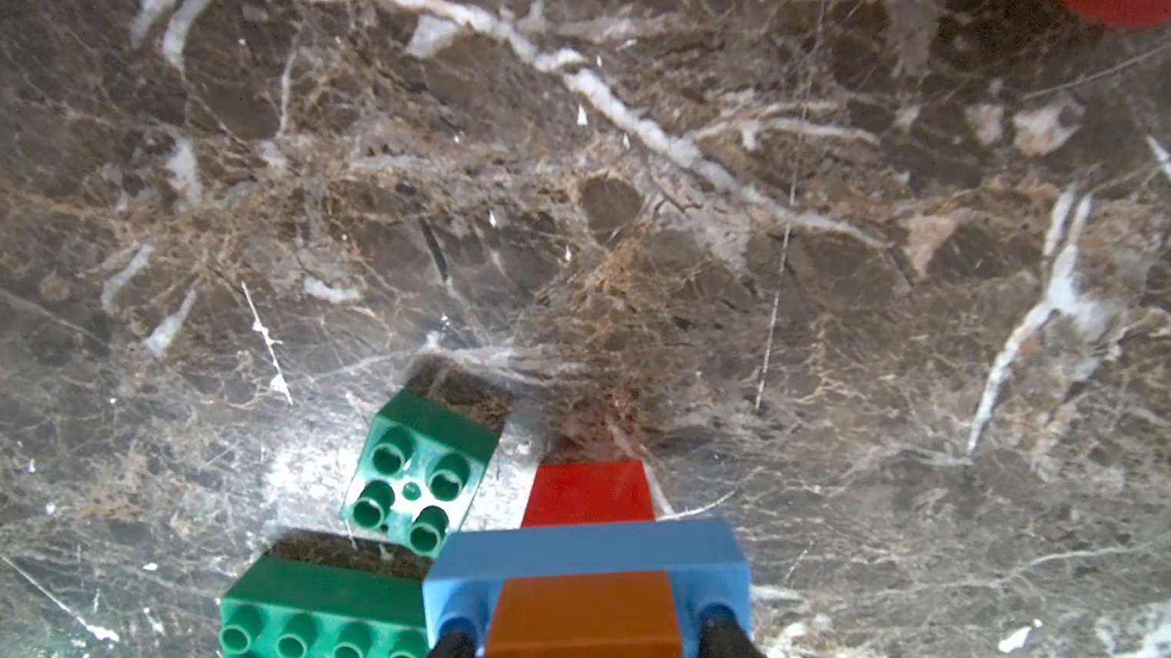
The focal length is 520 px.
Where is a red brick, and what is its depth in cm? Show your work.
Position in the image: (588, 493)
Edge pixels: (529, 496), (651, 490)
Size in pixels = sqrt((651 - 529)^2 + (496 - 490)^2) = 122 px
Actual size: about 3.3 cm
Depth = focal length * actual size / size in pixels = 520 * 3.3 / 122 = 14.1 cm
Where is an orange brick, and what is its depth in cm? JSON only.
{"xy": [586, 642], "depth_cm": 8.5}
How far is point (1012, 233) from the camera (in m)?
0.139
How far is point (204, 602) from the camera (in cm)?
17.4
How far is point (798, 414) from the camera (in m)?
0.153
